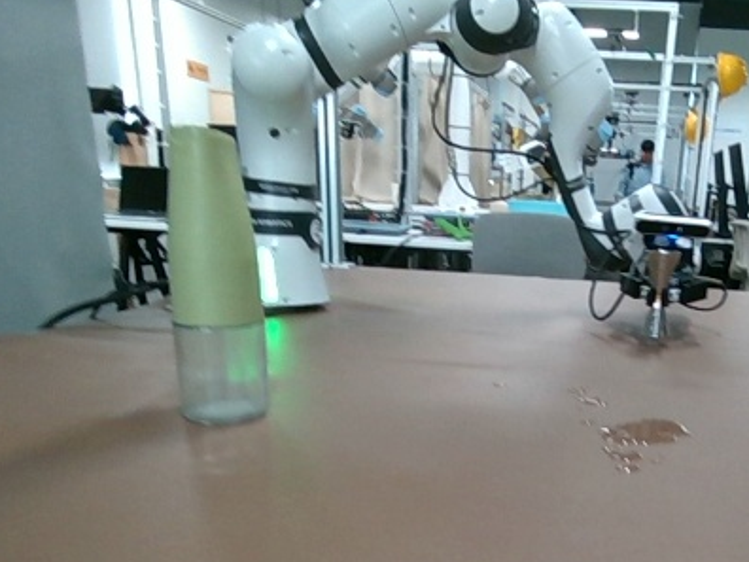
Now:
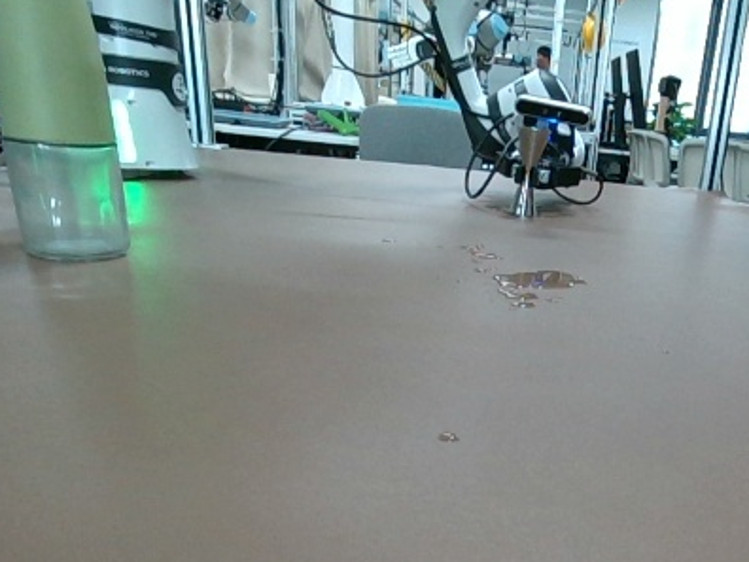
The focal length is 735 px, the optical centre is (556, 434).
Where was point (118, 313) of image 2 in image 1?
[258, 490]
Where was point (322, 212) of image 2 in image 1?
[438, 348]
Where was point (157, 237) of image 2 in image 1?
[293, 389]
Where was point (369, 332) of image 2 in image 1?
[481, 510]
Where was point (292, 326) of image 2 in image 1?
[410, 503]
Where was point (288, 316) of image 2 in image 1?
[407, 491]
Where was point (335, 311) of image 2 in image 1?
[450, 481]
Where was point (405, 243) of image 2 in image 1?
[515, 385]
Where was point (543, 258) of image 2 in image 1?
[647, 399]
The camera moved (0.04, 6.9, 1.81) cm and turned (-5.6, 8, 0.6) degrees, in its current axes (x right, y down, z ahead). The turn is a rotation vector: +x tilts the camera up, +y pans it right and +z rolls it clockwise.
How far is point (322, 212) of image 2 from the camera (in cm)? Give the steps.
Match in image 1: (438, 348)
Lens distortion: small
Corrected for the turn = (438, 348) rotated by (5.6, -8, -0.6) degrees = (325, 272)
Shift in y = 272 - 212 = 60 px
Pixels from centre = 272 - 434 = -162 px
Depth = (focal length × move down - pixels from centre × move ahead) / shift = (735 × 6.9 - (-162) × 1.81) / 60 = (5071.5 - (-293.22)) / 60 = 5364.72 / 60 = 89.4 cm
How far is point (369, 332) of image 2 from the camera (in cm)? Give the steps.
Match in image 1: (481, 510)
Lens distortion: small
Corrected for the turn = (481, 510) rotated by (5.6, -8, -0.6) degrees = (376, 440)
Shift in y = 440 - 332 = 108 px
Pixels from centre = 440 - 434 = 6 px
Depth = (focal length × move down - pixels from centre × move ahead) / shift = (735 × 6.9 - 6 × 1.81) / 108 = (5071.5 - 10.86) / 108 = 5060.64 / 108 = 46.9 cm
